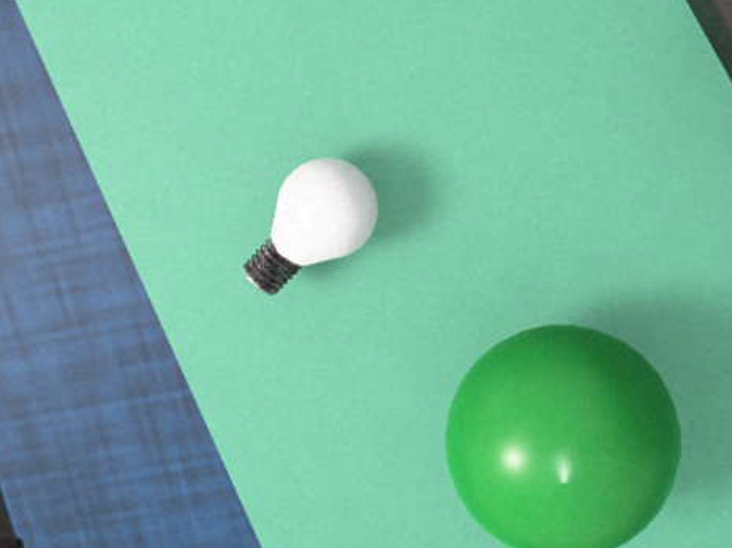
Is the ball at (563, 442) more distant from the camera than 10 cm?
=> Yes.
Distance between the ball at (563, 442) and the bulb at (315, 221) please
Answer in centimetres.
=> 9.6 cm.
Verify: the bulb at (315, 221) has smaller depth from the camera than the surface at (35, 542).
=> Yes.
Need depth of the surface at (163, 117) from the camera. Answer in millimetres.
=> 342 mm.
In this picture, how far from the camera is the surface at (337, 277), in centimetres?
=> 34.4 cm.
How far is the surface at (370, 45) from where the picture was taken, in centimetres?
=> 32.6 cm.
